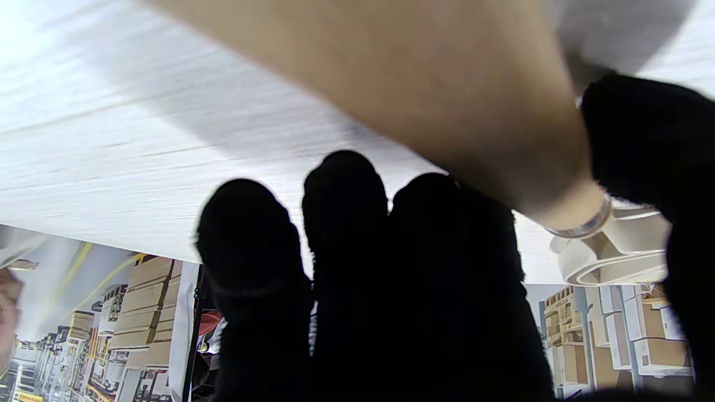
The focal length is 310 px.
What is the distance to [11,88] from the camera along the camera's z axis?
94 millimetres

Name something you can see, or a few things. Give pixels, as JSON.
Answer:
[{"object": "brush handle", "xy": [447, 95]}]

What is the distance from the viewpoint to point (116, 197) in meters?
0.195
